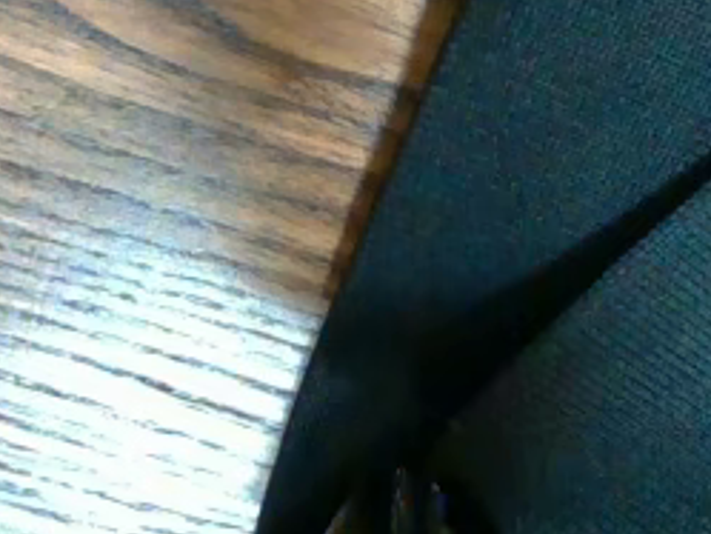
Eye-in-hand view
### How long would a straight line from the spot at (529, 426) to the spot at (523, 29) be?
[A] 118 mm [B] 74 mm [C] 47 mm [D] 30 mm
[C] 47 mm

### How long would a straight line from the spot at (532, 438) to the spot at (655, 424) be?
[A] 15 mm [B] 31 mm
[A] 15 mm

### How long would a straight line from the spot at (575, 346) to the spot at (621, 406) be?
10 mm

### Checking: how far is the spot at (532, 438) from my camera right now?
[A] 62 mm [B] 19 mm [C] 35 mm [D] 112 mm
[D] 112 mm

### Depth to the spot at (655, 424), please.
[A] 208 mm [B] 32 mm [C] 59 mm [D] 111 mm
[D] 111 mm

